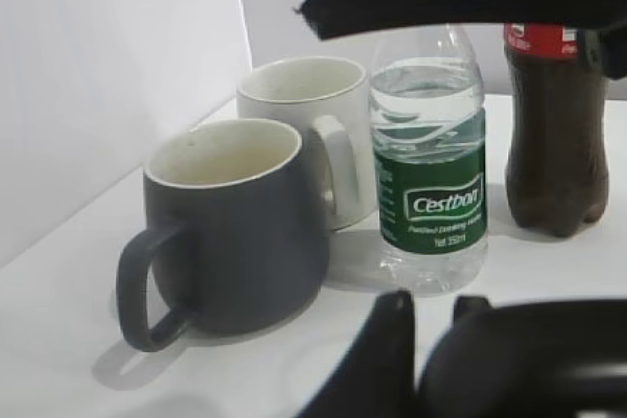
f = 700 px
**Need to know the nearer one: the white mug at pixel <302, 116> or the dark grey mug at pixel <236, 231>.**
The closer one is the dark grey mug.

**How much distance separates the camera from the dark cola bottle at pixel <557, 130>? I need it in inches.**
Looks like 15.4 in.

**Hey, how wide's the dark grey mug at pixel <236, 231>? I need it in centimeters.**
My estimate is 9.8 cm.

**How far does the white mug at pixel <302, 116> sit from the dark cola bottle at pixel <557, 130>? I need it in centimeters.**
The distance is about 14.5 cm.

